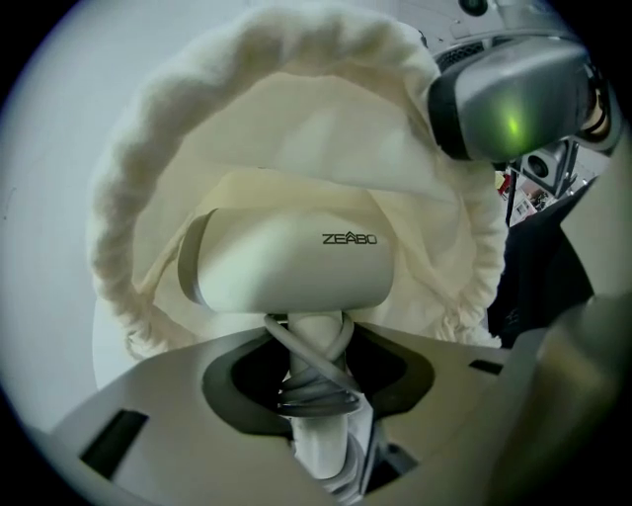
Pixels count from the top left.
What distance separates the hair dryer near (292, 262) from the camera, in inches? 2.8 inches.
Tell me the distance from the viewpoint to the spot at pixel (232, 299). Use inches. 2.8 inches.
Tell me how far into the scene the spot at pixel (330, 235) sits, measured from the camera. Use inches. 2.9 inches.
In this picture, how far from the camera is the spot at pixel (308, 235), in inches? 2.9 inches.
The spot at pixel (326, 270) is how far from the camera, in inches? 2.9 inches.
